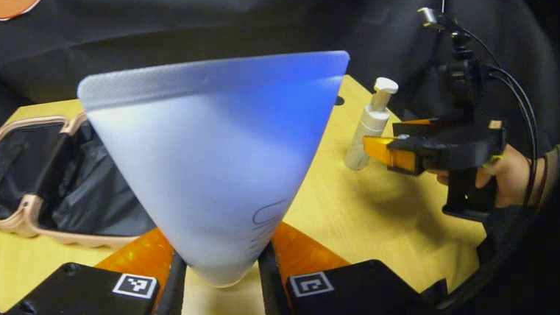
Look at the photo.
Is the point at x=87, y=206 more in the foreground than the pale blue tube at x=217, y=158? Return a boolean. False
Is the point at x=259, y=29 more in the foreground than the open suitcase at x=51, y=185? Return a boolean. False
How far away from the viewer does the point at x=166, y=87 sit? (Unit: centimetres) 3.6
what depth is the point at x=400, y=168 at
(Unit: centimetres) 26.8
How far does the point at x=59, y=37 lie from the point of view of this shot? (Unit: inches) 10.9
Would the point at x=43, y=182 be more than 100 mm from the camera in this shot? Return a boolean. True
